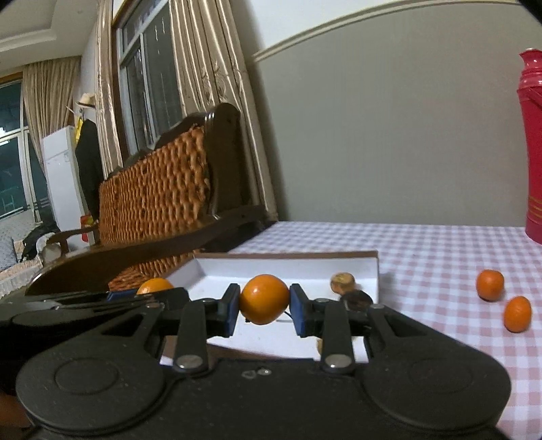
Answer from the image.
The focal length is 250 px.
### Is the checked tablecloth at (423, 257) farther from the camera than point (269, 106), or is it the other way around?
Point (269, 106), it's more distant.

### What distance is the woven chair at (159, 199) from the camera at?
It's 0.891 meters away.

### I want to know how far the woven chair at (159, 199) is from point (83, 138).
About 1.645 meters, straight-line.

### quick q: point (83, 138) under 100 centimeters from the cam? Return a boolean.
false

